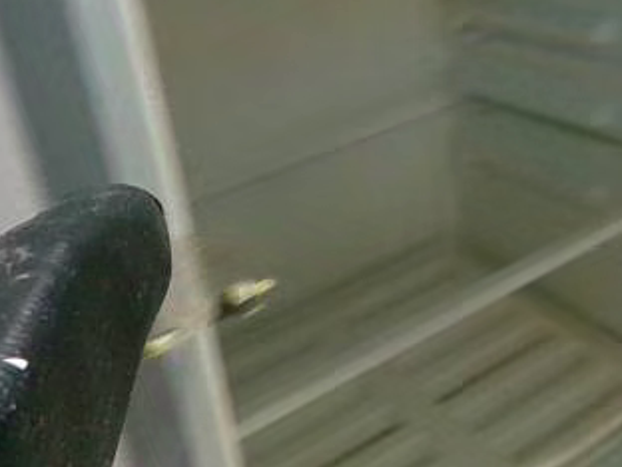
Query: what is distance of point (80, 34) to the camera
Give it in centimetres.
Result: Roughly 20.9 cm from the viewpoint.
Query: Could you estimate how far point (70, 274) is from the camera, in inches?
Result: 3.0 in from the camera.
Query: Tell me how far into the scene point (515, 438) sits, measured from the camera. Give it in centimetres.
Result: I'd say 58.7 cm.
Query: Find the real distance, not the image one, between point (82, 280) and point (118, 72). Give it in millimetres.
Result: They're about 153 mm apart.
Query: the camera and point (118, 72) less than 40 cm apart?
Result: yep
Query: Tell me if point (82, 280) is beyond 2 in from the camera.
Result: yep
